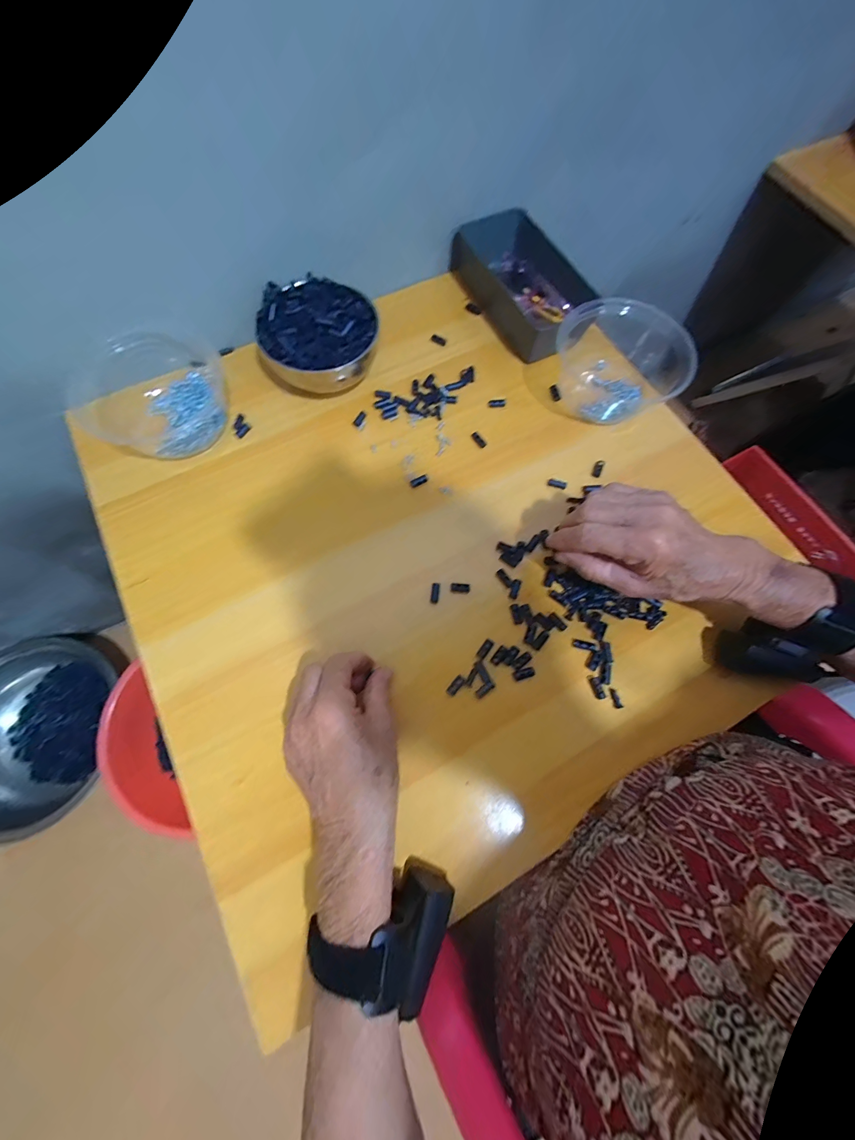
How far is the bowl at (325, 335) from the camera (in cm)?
39.9
